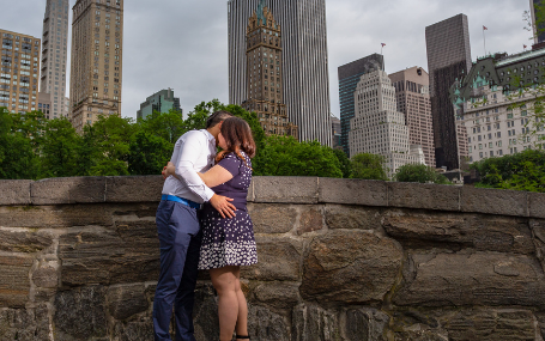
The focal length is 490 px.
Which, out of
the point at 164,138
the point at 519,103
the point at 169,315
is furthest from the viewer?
the point at 164,138

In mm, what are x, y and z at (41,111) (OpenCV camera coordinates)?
(-19013, -4801, 38677)

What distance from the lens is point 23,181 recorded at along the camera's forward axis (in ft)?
11.7

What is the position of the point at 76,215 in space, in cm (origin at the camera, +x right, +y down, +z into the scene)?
(-150, 35, 359)

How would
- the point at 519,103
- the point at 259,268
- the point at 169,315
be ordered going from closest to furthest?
1. the point at 169,315
2. the point at 259,268
3. the point at 519,103

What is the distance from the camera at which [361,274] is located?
3842 millimetres

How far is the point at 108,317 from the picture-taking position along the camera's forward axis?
3554mm

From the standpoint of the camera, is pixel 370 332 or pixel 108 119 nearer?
pixel 370 332

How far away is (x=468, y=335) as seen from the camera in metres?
3.81

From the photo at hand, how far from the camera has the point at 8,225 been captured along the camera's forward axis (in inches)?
136

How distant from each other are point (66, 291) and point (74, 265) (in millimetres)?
206

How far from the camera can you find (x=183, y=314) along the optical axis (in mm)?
3475

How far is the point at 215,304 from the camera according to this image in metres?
3.67

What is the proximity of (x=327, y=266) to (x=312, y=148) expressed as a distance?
4676 cm

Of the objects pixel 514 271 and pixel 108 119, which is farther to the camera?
pixel 108 119

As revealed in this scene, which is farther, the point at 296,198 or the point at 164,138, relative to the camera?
the point at 164,138

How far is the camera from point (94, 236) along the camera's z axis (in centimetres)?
359

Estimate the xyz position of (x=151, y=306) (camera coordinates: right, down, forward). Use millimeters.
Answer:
(-926, 1038, 3639)

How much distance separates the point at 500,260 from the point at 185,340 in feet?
7.91

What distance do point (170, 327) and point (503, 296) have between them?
8.11 ft

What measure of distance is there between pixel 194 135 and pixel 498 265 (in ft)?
8.06

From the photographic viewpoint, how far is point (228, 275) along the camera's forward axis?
3.34 metres

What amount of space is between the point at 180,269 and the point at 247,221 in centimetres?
57
